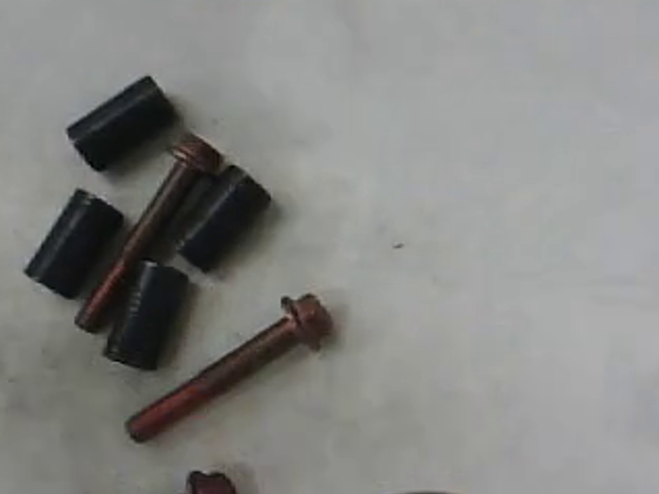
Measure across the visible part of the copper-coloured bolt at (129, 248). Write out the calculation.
Physical span ~ 7.1 cm
Edge pixels: (77, 320), (207, 143)
Span in pixels = sqrt((207 - 77)**2 + (320 - 143)**2) = 220 px
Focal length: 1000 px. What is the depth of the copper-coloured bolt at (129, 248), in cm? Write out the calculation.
Distance from the camera = focal length * physical span / span in pixels = 1000 * 7.1 / 220 = 32.3 cm
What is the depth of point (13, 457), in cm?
33.1
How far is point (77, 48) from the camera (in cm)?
35.5
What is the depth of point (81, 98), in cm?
35.1
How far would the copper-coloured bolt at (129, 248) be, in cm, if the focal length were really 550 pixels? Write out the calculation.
Distance from the camera = focal length * physical span / span in pixels = 550 * 7.1 / 220 = 17.8 cm
